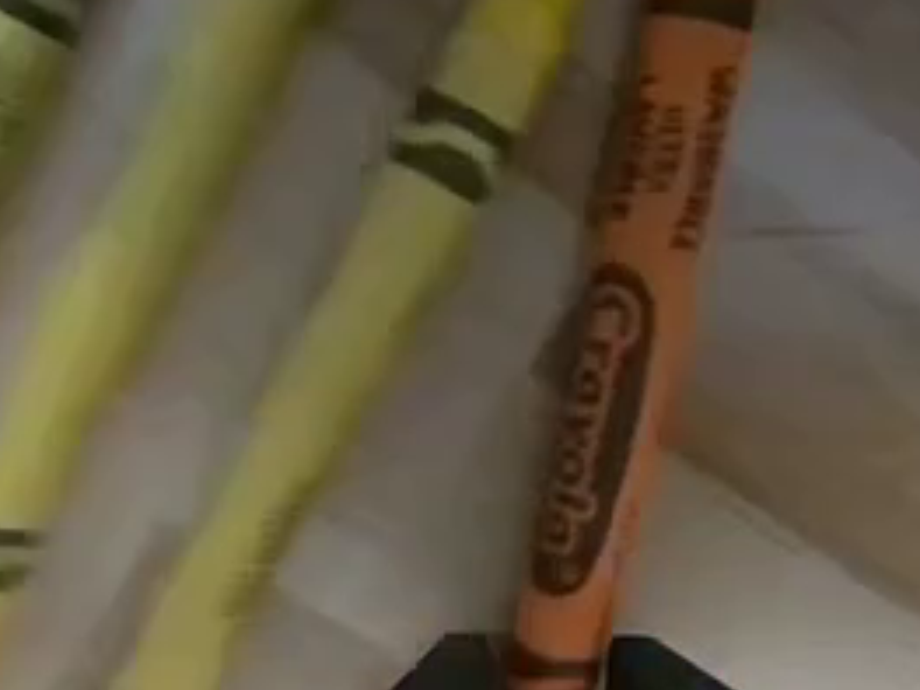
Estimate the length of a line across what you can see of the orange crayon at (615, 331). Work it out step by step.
Actual span ~ 1.0 cm
Edges: (570, 321), (687, 347)
Span in the image = sqrt((687 - 570)**2 + (347 - 321)**2) = 120 px
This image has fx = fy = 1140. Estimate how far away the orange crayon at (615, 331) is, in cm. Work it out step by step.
Distance = focal length * actual span / span in the image = 1140 * 1.0 / 120 = 9.5 cm
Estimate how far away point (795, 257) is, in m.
0.104
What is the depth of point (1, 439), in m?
0.105
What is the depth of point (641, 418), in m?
0.101
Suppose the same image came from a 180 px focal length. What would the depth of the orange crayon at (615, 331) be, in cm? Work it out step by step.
Distance = focal length * actual span / span in the image = 180 * 1.0 / 120 = 1.5 cm
